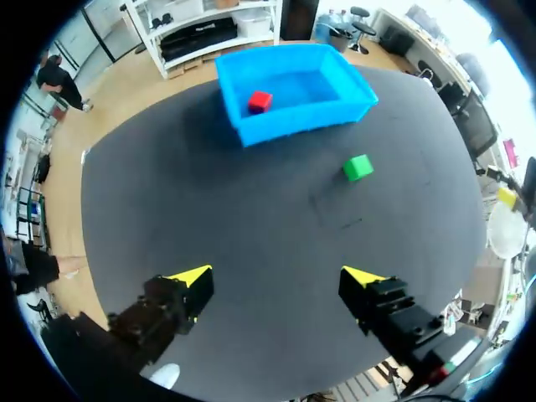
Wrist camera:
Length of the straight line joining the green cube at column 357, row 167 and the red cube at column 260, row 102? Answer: 17.5cm.
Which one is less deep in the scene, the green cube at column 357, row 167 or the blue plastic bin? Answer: The green cube.
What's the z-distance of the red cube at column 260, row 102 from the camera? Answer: 23.6cm.
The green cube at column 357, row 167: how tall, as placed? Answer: 2.9cm.
